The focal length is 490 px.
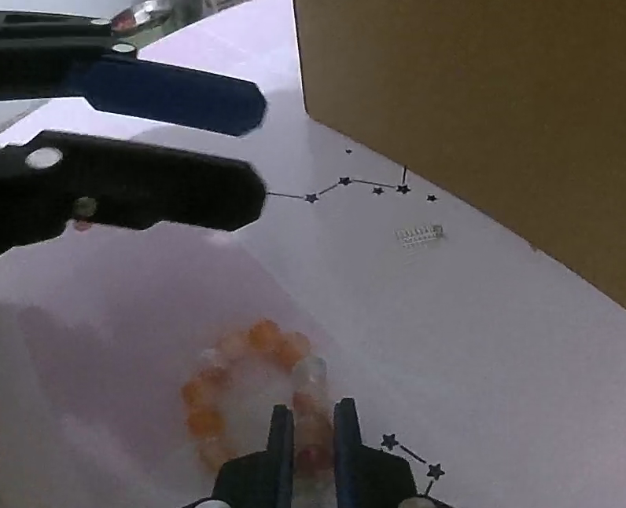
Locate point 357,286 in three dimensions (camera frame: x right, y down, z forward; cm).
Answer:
(1.5, 1.1, 16.3)

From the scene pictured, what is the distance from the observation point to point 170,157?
0.101 m

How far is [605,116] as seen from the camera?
11.6 cm

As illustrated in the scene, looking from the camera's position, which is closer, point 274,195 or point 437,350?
point 437,350

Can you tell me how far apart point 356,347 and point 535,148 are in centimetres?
8.7

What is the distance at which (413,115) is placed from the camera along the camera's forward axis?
0.592 ft

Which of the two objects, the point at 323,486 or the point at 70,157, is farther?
the point at 323,486

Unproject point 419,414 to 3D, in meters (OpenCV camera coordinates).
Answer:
(0.030, 0.045, 0.130)

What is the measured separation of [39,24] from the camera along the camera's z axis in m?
0.129

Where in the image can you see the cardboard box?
(591, 114)

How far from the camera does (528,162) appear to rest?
149 mm

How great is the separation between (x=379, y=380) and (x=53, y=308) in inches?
5.03

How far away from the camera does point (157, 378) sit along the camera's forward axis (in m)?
0.146

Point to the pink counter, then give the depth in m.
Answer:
(512, 381), 0.134 m

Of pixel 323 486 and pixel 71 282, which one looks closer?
pixel 323 486

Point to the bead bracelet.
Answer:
(248, 392)

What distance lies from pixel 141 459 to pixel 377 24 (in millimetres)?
168

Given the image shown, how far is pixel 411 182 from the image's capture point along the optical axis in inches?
7.79

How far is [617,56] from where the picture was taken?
4.01 inches

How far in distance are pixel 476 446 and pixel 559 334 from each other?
5.0 cm
